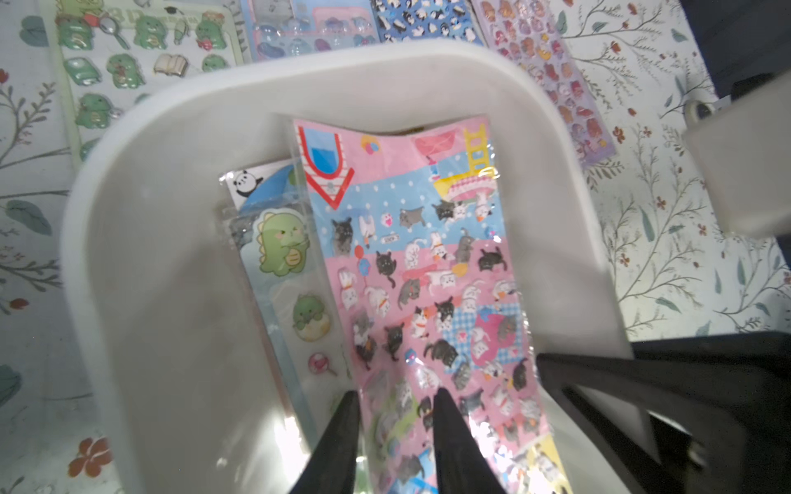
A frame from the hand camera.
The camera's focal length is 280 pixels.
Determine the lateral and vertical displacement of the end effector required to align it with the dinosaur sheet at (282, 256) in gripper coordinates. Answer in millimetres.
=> 45 mm to the left, then 34 mm up
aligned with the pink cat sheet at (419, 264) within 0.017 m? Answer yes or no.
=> no
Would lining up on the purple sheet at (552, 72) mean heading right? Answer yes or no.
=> yes
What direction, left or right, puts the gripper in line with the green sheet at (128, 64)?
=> left
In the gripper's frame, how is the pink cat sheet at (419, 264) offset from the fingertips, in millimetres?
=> 10 mm to the right, then 32 mm up, then 34 mm forward
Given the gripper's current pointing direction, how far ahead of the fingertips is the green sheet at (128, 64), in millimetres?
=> 127 mm
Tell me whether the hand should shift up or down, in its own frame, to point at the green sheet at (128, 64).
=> up
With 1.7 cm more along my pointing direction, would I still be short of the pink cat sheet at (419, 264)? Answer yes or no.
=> yes
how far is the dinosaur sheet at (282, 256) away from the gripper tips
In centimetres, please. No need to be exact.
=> 7 cm
